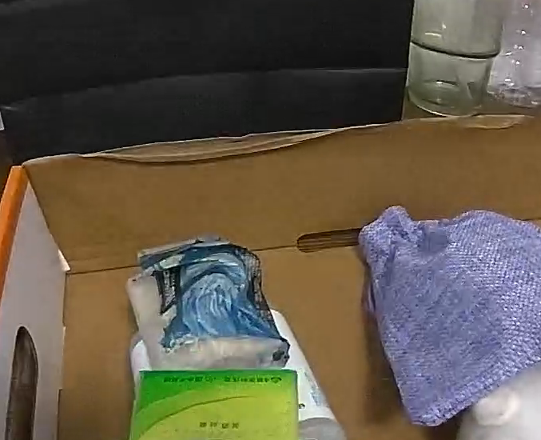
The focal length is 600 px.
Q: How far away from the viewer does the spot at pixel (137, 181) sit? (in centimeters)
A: The spot at pixel (137, 181) sits about 28.7 centimeters away.
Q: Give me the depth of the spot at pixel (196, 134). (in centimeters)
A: That's 38.2 centimeters.
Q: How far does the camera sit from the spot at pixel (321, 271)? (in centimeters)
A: Roughly 31.3 centimeters from the viewpoint.
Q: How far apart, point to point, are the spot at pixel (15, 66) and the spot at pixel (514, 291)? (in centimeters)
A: Around 29.5 centimeters.
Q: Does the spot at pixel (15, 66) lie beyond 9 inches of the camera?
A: Yes.
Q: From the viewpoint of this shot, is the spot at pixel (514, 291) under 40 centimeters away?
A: Yes.
